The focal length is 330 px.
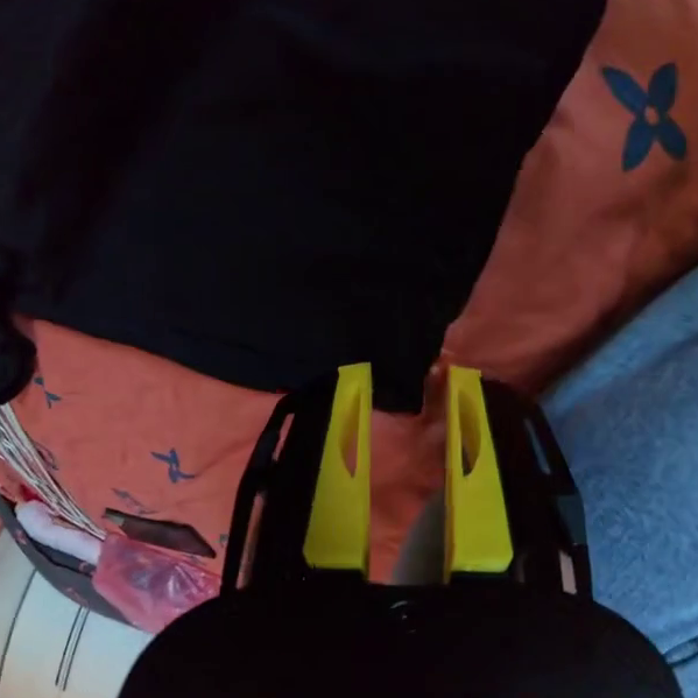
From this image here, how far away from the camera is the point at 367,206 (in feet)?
0.452

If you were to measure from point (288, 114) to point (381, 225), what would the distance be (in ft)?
0.214

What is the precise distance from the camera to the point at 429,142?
12.0 centimetres

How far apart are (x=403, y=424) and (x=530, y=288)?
10.6 centimetres

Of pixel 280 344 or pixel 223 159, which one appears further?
pixel 280 344

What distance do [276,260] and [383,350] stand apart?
7.0 centimetres

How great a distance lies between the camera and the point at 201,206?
0.147 m

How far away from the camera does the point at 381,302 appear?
0.159 m

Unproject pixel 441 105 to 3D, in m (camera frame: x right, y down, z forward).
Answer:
(0.035, -0.102, 0.111)

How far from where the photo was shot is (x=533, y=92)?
0.328 feet

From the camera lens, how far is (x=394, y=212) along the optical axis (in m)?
0.137

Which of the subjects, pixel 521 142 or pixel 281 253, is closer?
pixel 521 142

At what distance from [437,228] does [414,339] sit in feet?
0.185

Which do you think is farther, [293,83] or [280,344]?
[280,344]

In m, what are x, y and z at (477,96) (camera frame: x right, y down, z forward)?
(0.049, -0.106, 0.106)

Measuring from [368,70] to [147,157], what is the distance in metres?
0.115

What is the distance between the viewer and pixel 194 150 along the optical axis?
133mm

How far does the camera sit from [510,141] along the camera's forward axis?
11.3 cm

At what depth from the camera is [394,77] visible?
0.108m

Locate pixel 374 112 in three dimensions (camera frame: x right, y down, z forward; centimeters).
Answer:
(0.8, -9.9, 11.7)

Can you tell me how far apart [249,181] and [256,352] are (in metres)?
0.091
